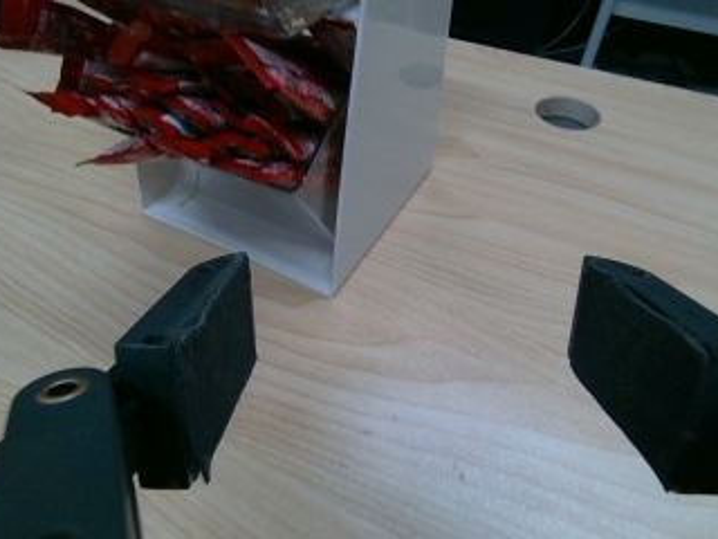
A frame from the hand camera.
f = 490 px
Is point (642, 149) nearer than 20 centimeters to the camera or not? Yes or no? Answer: no
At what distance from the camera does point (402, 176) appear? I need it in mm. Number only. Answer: 279
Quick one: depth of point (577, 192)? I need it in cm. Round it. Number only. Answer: 31
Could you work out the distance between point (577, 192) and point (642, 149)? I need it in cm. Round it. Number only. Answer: 8
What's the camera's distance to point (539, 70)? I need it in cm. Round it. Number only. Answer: 42
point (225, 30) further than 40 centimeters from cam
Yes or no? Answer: no
